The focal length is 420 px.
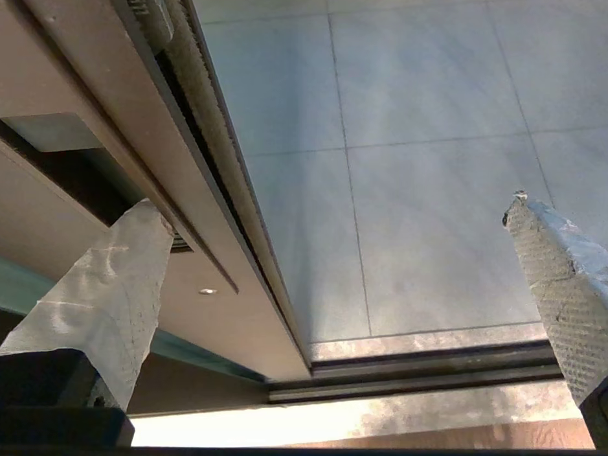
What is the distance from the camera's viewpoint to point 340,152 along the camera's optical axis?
4.374ft

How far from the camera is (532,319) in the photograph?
3.568ft

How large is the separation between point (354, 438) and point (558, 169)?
3.250 ft

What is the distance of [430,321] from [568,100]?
2.885ft

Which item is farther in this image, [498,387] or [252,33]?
[252,33]

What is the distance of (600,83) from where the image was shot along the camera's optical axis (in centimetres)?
136.7

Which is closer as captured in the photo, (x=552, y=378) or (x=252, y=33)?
(x=552, y=378)

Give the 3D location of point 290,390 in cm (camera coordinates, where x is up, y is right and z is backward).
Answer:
(-41.5, -3.7, -106.7)

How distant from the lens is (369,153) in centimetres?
132.6

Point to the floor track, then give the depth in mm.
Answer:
(423, 376), 1062 mm

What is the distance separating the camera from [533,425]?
3.236 feet

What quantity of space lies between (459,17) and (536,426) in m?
1.339

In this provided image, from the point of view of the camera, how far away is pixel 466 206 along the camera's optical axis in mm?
1245

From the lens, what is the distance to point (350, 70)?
4.731 feet

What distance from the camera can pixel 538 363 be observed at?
104.5 cm

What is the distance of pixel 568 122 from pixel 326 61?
820 millimetres

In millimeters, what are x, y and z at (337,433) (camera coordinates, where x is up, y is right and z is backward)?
(-505, 79, -1018)
